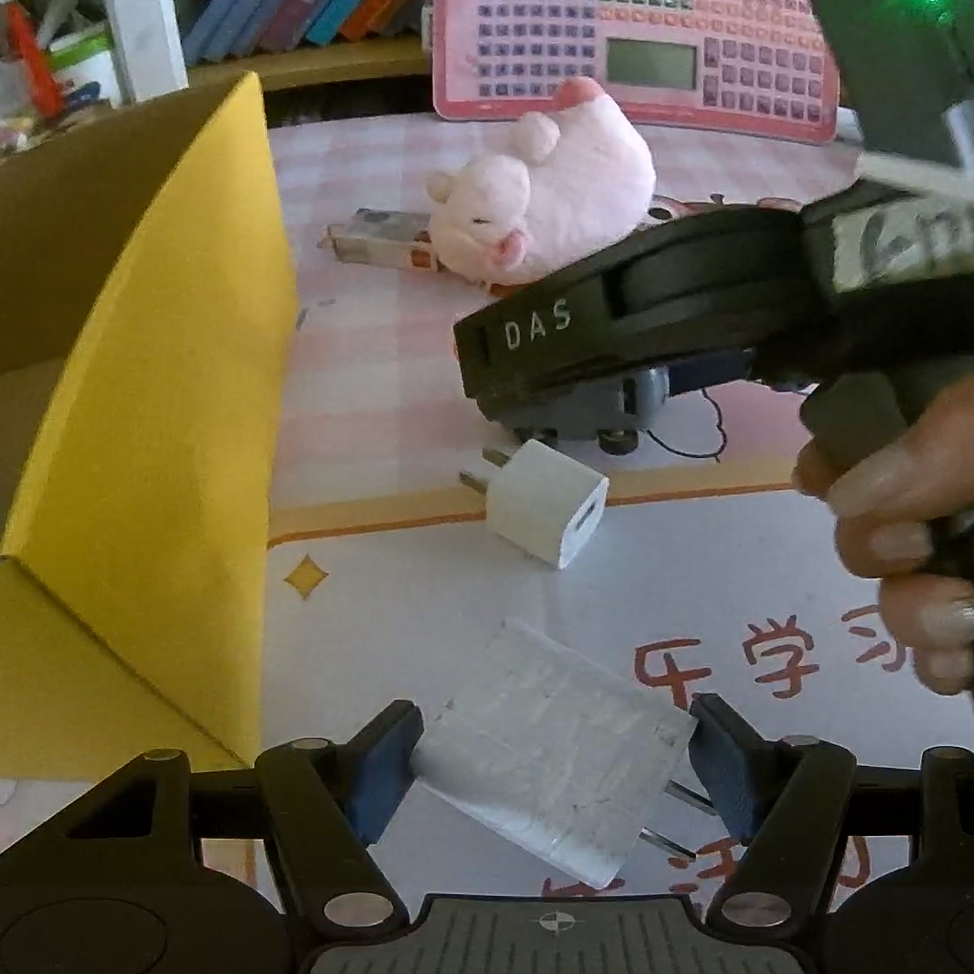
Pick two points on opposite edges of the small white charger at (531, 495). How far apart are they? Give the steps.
Physical span ≈ 3.2 cm
Edge pixels: (508, 538), (556, 451)
Span in pixels = √((556 - 508)² + (538 - 451)²) = 99 px
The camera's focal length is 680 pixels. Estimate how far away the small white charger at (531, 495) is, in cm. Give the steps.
Depth = focal length × physical span / span in pixels = 680 × 3.2 / 99 = 22.0 cm
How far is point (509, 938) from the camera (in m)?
0.056
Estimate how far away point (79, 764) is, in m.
0.148
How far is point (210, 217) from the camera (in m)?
0.160
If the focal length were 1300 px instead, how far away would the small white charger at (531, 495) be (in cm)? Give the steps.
Depth = focal length × physical span / span in pixels = 1300 × 3.2 / 99 = 42.0 cm
